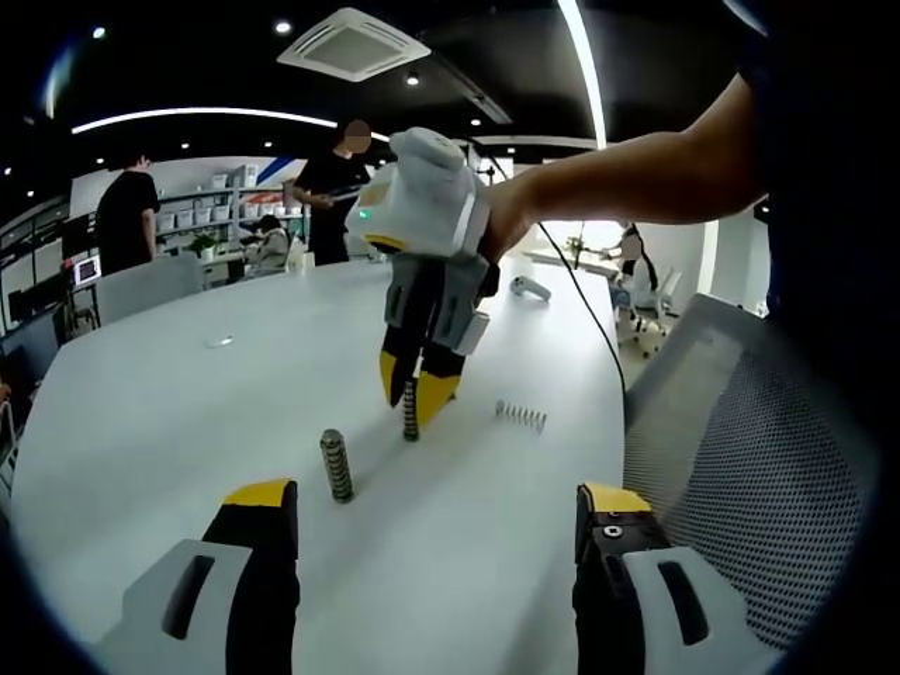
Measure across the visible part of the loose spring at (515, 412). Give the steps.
True size ~ 5.6 cm
Edge pixels: (495, 405), (544, 424)
Apparent size = sqrt((544 - 495)**2 + (424 - 405)**2) = 53 px
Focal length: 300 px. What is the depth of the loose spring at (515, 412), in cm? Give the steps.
Distance = focal length * true size / apparent size = 300 * 5.6 / 53 = 31.7 cm
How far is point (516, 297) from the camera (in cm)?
83.0
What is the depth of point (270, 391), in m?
0.30
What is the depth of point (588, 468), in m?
0.22
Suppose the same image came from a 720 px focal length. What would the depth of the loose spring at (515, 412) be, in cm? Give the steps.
Distance = focal length * true size / apparent size = 720 * 5.6 / 53 = 76.1 cm
